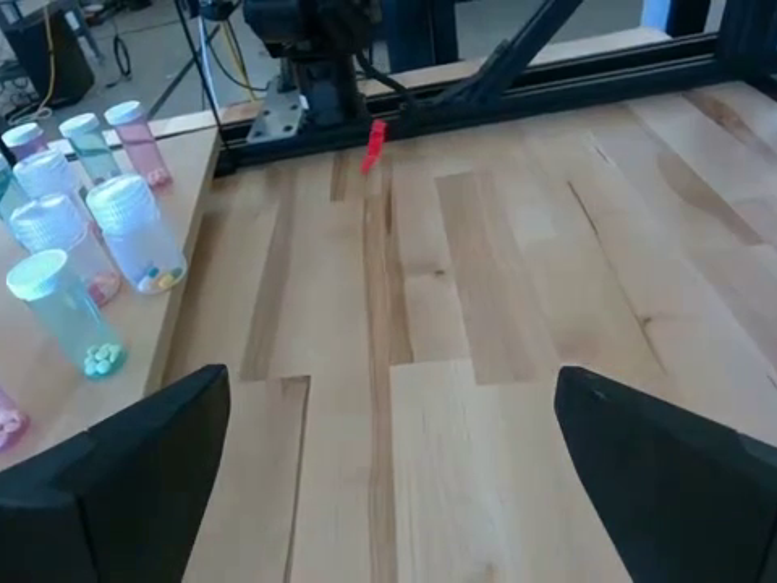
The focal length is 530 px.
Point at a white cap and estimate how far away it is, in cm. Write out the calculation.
Pixel: (31, 280)
Endpoints: (9, 290), (67, 261)
Size in the image = sqrt((67 - 9)^2 + (290 - 261)^2) = 65 px
Physical size ≈ 2.6 cm
Depth = focal length * physical size / size in the image = 530 * 2.6 / 65 = 21.2 cm
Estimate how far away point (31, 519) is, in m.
0.05
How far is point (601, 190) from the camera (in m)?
0.37
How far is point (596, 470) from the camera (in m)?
0.09
